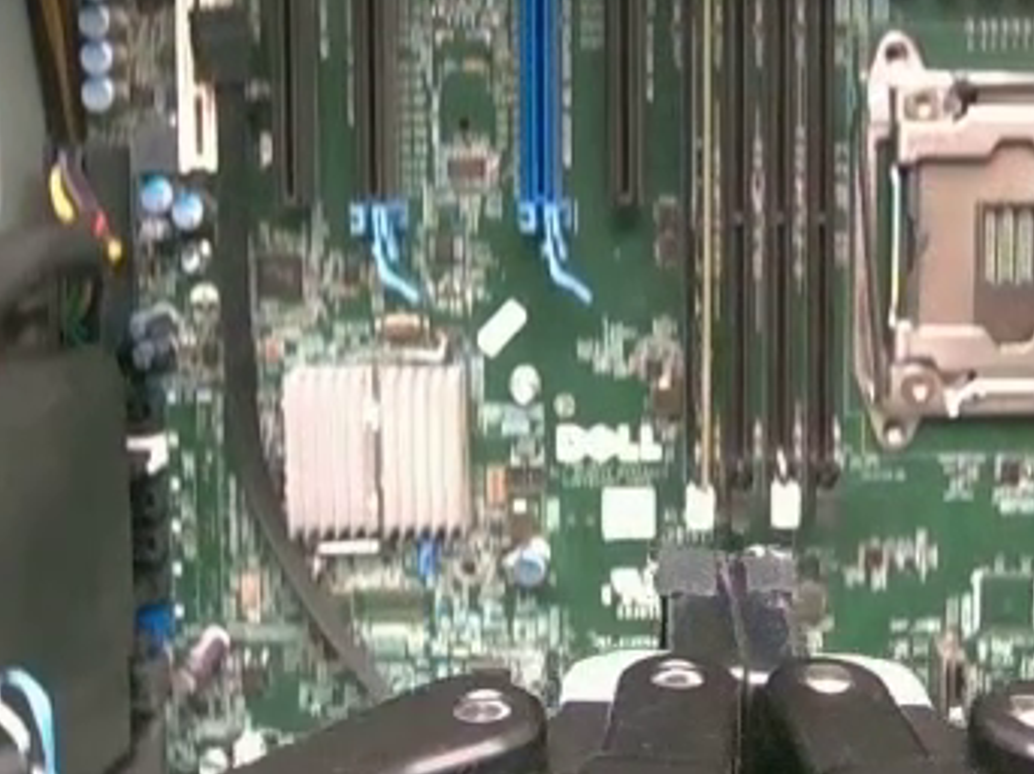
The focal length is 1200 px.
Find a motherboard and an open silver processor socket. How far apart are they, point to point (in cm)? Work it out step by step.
Motherboard: at (436, 603), depth ≈ 30.3 cm
Open silver processor socket: at (1011, 228), depth ≈ 29.5 cm
Offset across the image ≈ 17.3 cm
Depth offset = 30.3 - 29.5 = 0.8 cm
Total distance = sqrt(offset across the image^2 + depth offset^2) = sqrt(17.3^2 + 0.8^2) = 17.3 cm
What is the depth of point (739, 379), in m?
0.296
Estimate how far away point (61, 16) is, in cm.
28.5
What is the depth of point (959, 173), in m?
0.293
